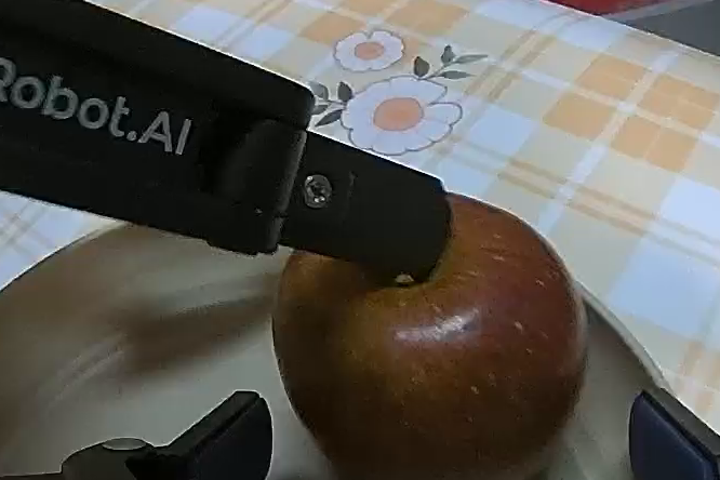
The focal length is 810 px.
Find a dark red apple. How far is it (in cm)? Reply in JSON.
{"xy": [442, 388], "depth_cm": 12.2}
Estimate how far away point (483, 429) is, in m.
0.12
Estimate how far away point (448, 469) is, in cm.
12.7
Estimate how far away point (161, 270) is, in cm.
20.6
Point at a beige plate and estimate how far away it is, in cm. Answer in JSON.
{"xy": [130, 330], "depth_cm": 20.0}
